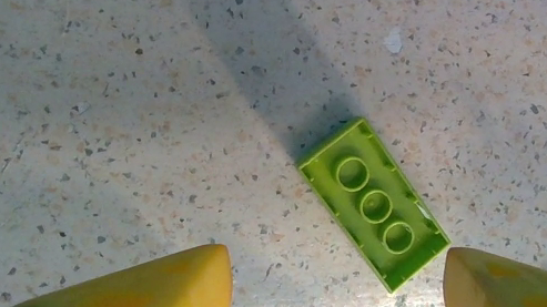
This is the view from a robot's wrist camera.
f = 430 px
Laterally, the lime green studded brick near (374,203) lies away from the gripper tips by 0.6 in to the right.
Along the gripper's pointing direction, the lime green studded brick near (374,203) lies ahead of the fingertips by 2.6 in.
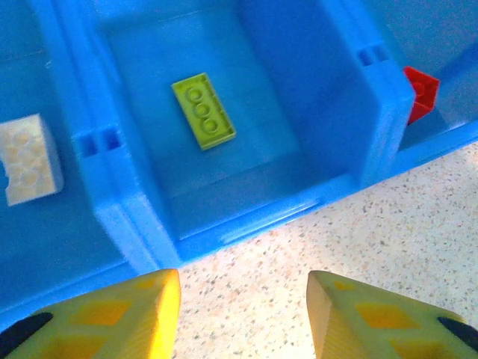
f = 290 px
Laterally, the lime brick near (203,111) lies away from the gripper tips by 1.4 in to the left.
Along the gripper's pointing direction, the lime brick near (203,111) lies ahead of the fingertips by 7.2 in.
